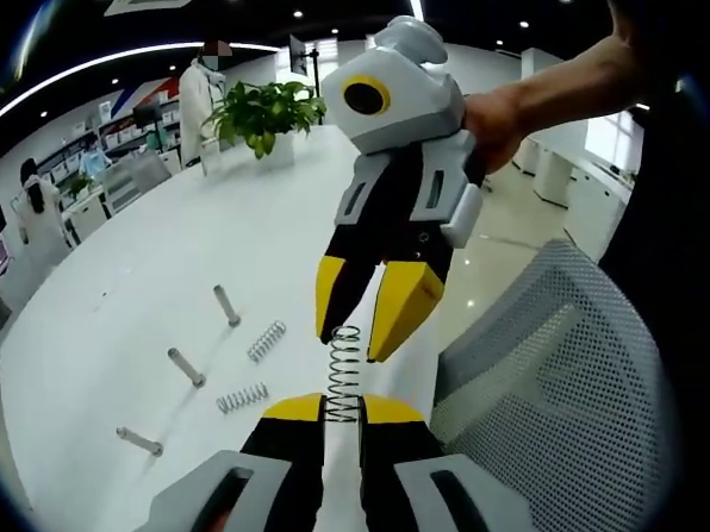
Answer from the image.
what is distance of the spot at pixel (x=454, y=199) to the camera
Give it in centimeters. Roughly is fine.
11 centimeters.
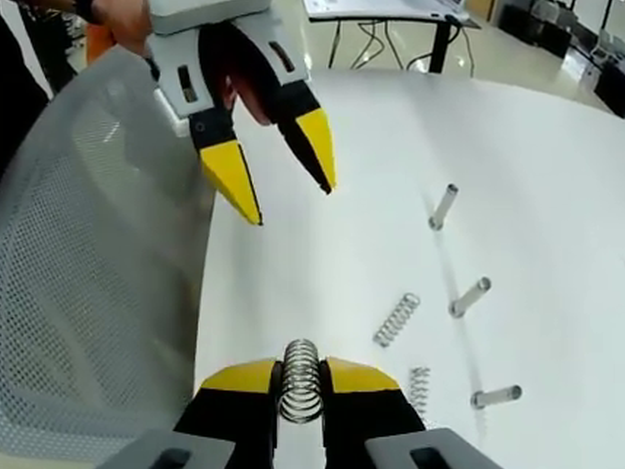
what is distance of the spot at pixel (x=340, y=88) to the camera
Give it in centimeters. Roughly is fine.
47 centimeters.
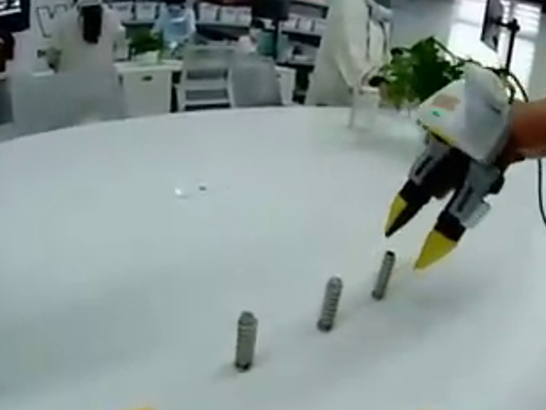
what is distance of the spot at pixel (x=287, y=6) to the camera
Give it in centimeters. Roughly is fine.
380 centimeters.
